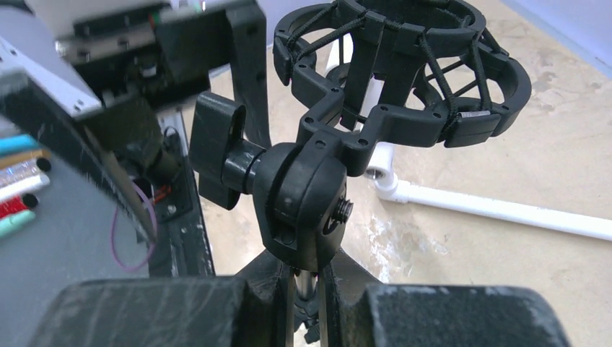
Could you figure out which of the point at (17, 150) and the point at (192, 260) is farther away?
It's the point at (17, 150).
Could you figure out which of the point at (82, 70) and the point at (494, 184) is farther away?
It's the point at (494, 184).
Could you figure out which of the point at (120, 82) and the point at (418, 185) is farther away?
It's the point at (418, 185).
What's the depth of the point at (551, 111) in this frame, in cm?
Maybe 49.0 cm.
